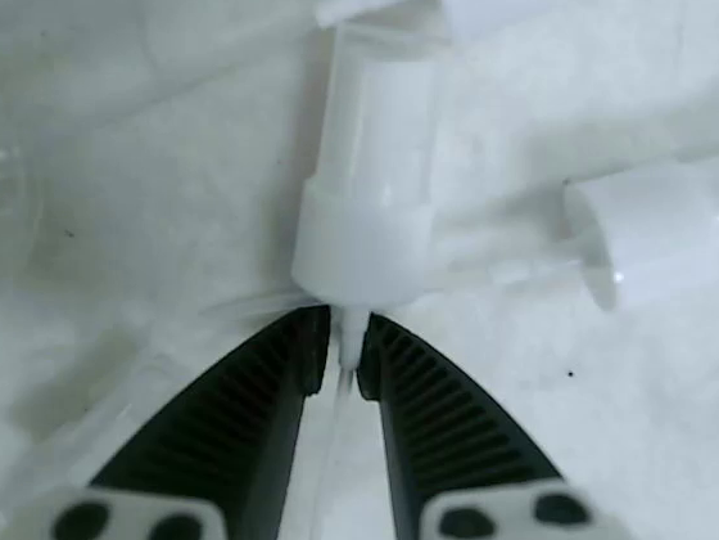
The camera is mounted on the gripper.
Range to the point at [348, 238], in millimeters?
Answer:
~97 millimeters
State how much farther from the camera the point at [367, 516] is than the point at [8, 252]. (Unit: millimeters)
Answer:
~24 millimeters
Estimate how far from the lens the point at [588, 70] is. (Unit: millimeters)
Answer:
~101 millimeters
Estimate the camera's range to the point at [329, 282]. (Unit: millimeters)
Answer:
~101 millimeters
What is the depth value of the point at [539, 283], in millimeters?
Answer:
~117 millimeters
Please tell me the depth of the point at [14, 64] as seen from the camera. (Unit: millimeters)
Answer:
~104 millimeters
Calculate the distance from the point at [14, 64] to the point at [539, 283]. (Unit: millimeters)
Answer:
~106 millimeters
